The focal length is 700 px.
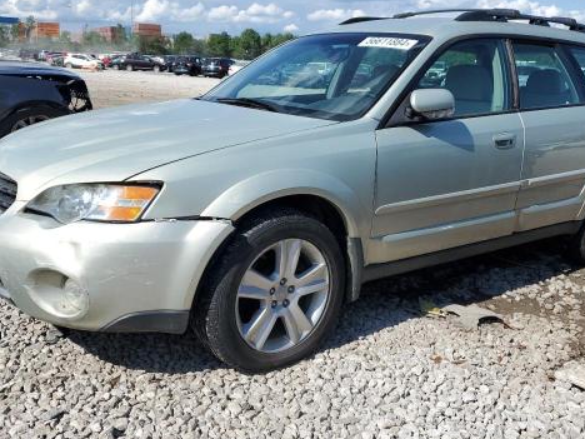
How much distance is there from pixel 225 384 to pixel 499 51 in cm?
271

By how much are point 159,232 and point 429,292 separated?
2.23 meters

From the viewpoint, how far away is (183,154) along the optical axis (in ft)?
10.3

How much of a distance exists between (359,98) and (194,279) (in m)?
1.44

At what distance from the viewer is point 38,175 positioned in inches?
123

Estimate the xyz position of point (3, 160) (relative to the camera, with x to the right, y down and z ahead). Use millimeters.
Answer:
(-1420, -289, 3438)

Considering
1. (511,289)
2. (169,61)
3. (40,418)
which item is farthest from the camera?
(169,61)

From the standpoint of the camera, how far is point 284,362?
3411 mm

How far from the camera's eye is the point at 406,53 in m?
3.95

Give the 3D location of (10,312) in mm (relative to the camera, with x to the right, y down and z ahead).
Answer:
(-1543, 506, 3849)

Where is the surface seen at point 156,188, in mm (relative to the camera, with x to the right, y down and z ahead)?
(-576, -133, 2970)

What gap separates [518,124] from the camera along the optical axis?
4295 millimetres

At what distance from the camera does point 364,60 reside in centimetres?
407

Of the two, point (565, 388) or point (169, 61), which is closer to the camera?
point (565, 388)

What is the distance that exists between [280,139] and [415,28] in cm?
139

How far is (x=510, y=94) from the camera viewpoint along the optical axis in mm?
4381

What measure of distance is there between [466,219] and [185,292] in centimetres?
187

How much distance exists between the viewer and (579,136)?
470cm

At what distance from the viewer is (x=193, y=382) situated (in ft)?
10.8

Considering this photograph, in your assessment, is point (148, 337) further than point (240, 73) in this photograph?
No

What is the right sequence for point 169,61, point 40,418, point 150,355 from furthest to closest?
point 169,61 → point 150,355 → point 40,418

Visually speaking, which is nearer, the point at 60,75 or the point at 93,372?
the point at 93,372

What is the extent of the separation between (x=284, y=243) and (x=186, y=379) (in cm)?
79
